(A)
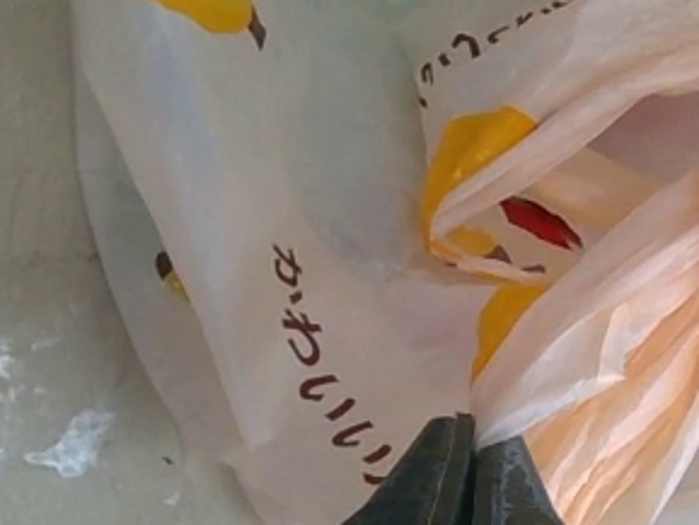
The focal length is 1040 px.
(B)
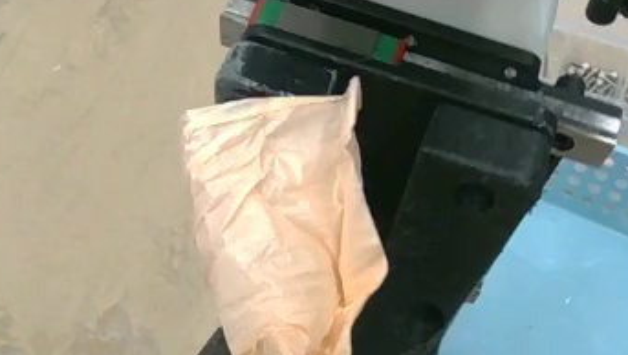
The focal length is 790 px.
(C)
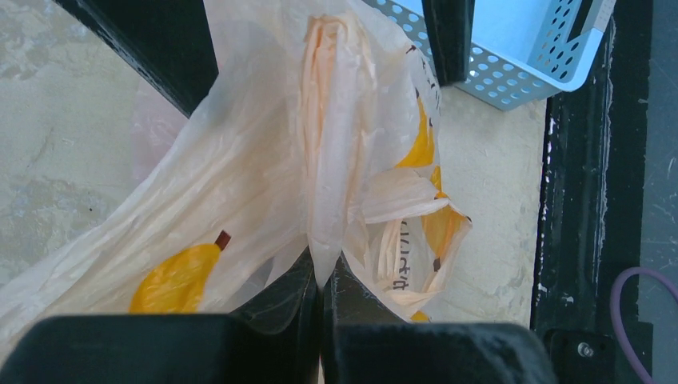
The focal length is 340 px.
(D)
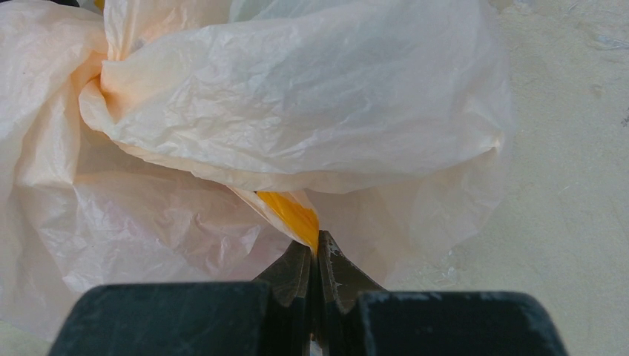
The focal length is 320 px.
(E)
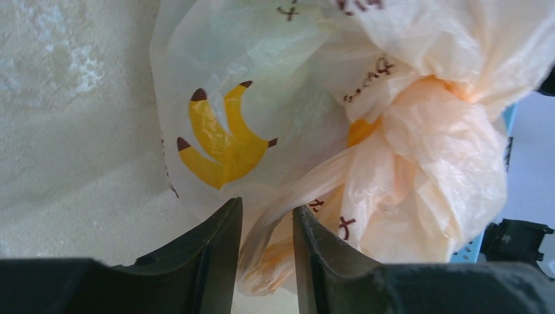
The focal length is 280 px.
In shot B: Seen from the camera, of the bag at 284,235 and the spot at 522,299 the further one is the spot at 522,299.
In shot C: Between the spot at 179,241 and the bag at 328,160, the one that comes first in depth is the bag at 328,160.
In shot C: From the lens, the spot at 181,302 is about 12 centimeters away.
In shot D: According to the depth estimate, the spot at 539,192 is 22 centimeters from the camera.
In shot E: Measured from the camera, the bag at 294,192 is 13 centimeters away.
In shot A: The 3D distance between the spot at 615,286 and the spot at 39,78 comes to 16 centimeters.
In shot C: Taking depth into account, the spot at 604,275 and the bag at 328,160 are 39 centimeters apart.
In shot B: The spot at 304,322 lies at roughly 10 centimeters from the camera.
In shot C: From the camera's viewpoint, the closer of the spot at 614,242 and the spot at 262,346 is the spot at 262,346.
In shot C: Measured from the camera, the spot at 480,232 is 34 centimeters away.
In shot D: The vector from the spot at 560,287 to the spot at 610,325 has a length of 4 centimeters.
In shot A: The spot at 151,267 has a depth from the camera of 27 centimeters.
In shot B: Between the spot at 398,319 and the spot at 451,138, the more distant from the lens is the spot at 398,319.
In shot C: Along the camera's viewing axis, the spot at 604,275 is 35 centimeters out.
